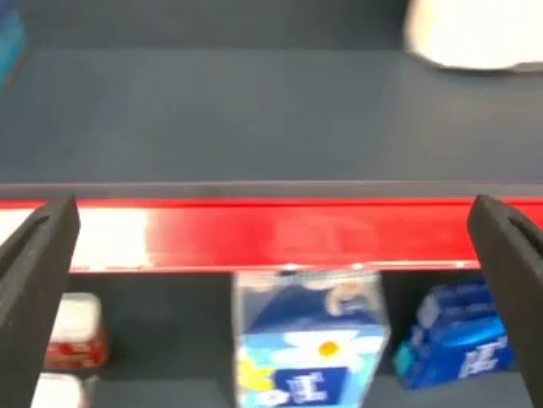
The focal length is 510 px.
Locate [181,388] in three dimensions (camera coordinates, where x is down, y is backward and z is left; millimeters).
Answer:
(228, -620, 111)

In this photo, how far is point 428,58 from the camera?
36.4cm

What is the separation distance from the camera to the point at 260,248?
10.43 inches

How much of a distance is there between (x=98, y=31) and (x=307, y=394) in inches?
15.92

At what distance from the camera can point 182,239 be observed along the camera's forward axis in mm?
260

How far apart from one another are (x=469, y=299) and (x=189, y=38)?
391 mm

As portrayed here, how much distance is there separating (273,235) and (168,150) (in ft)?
0.251

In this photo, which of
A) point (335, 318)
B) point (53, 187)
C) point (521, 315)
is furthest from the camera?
point (335, 318)

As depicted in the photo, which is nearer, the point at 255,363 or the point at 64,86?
the point at 64,86

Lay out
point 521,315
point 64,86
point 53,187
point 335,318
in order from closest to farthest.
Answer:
point 521,315 < point 53,187 < point 64,86 < point 335,318

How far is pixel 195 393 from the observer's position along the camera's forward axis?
616mm

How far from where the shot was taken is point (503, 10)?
33.2cm

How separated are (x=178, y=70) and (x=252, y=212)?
0.455 feet

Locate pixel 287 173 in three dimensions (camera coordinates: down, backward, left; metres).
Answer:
(-0.016, -0.277, -0.008)

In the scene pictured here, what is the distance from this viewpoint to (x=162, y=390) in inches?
24.30

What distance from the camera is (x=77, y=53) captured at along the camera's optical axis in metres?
0.358

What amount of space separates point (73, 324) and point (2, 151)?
0.369 metres

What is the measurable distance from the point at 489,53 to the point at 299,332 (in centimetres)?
26.4

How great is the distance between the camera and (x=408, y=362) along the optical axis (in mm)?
624

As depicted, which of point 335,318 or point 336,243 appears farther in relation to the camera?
point 335,318

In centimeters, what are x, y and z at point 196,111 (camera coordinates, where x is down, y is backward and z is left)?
(-5.6, -31.4, 4.5)

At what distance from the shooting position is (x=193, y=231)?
0.259 m

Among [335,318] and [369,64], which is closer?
[369,64]
